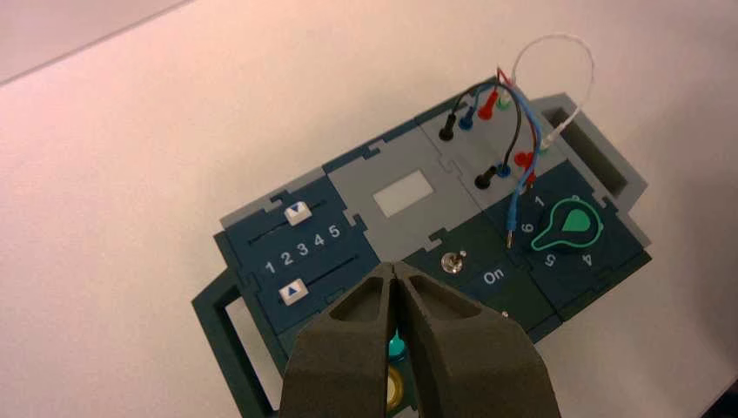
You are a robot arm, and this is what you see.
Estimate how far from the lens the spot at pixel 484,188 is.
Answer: The depth is 326 mm.
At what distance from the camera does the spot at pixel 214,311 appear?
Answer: It's about 291 mm away.
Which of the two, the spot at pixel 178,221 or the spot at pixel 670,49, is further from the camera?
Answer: I think the spot at pixel 670,49.
